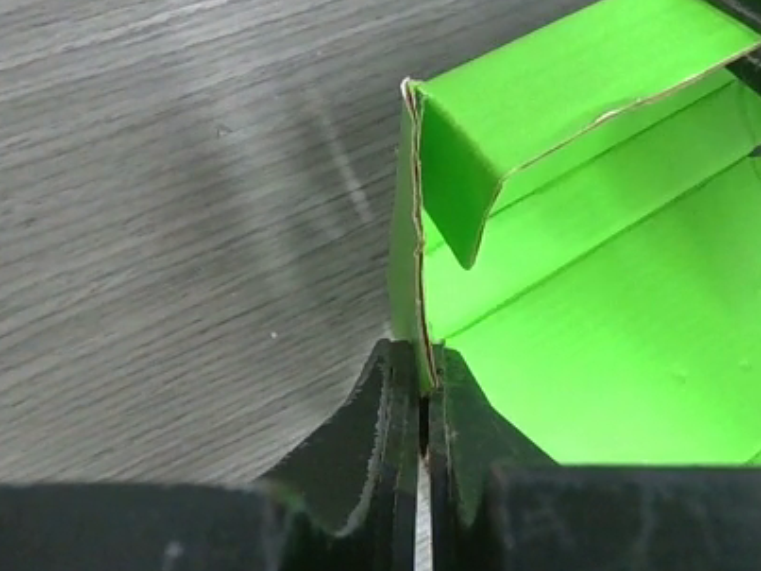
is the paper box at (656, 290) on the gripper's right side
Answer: yes
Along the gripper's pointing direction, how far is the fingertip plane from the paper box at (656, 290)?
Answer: The paper box at (656, 290) is 0.053 meters ahead.
